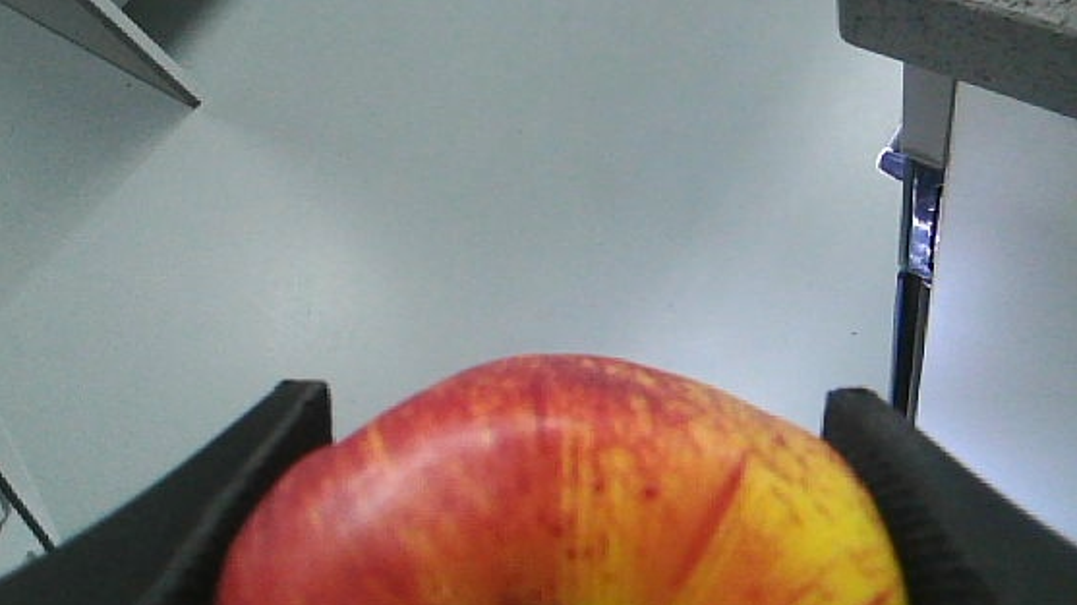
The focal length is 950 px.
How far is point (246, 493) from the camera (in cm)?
8.9
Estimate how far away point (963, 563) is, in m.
0.076
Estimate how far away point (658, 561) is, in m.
0.081
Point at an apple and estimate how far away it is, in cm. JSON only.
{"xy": [555, 530], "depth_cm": 8.1}
